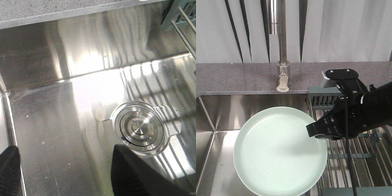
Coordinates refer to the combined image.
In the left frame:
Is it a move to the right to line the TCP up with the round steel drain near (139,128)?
yes

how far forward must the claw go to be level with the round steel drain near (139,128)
36.4 cm

